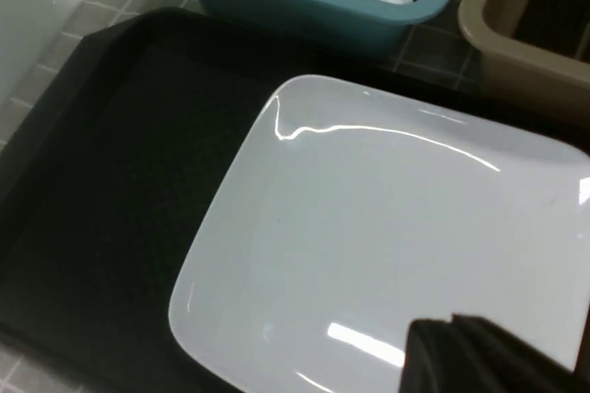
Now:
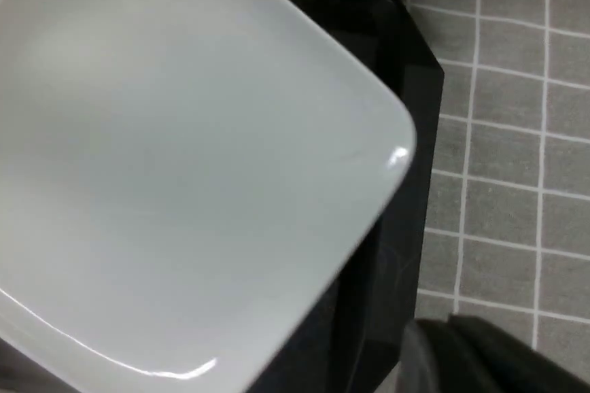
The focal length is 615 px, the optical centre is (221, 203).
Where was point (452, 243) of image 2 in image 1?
out of view
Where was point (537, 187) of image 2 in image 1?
out of view
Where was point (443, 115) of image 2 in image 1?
out of view
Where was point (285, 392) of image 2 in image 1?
out of view
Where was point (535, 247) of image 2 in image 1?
out of view
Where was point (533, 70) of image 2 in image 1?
out of view
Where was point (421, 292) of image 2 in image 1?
out of view
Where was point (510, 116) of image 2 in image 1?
out of view
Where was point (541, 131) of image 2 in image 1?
out of view
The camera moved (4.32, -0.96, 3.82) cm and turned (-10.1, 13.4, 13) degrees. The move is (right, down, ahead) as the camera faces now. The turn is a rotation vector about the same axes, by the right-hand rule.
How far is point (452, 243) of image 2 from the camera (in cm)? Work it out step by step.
Match in image 1: out of view, so can't triangulate
Estimated depth ≈ 38.4 cm
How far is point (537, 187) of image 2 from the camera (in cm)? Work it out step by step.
Match in image 1: out of view, so can't triangulate
Estimated depth ≈ 39.6 cm
